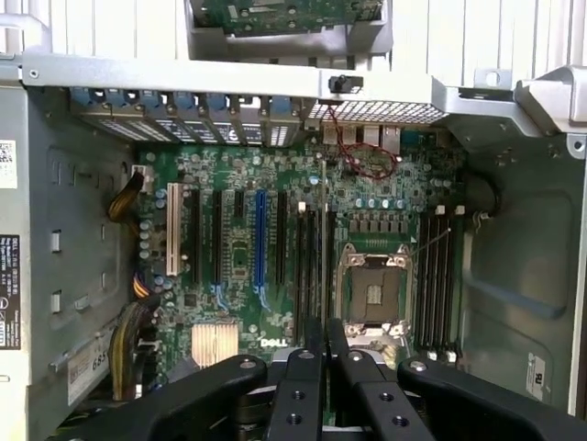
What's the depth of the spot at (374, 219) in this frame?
about 36.0 cm
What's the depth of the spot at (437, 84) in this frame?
about 21.0 cm
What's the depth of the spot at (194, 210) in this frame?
about 34.2 cm
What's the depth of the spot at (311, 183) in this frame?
about 35.1 cm
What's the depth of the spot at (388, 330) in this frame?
about 36.8 cm
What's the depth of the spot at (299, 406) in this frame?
about 8.0 cm
